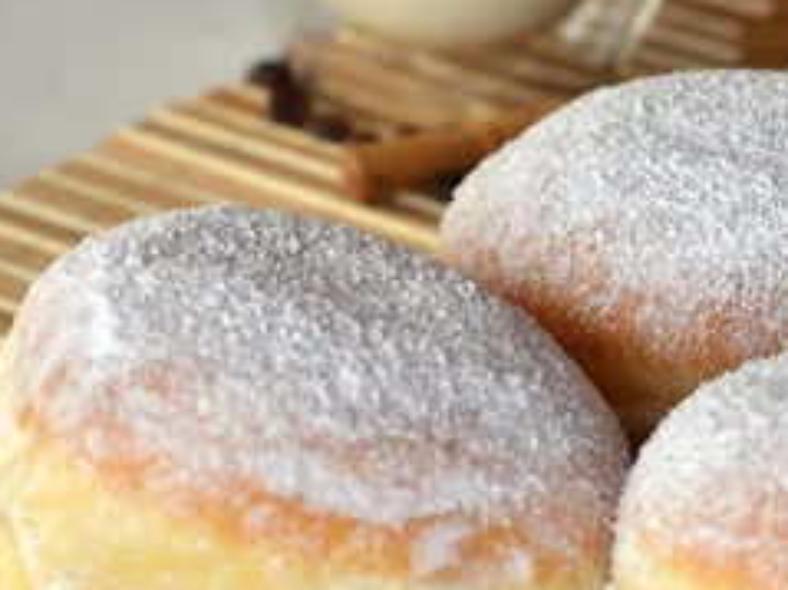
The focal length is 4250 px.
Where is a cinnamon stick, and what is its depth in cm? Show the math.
Position in the image: (430, 153)
Edges: (344, 182), (555, 107)
Size in pixels = sqrt((555 - 344)^2 + (182 - 107)^2) = 224 px
Real size ≈ 3.8 cm
Depth = focal length * real size / size in pixels = 4250 * 3.8 / 224 = 72.1 cm
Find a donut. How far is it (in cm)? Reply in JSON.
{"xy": [285, 509], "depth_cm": 53.0}
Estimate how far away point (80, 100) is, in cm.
77.1
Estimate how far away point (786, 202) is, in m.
0.593
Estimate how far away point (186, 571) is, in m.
0.531
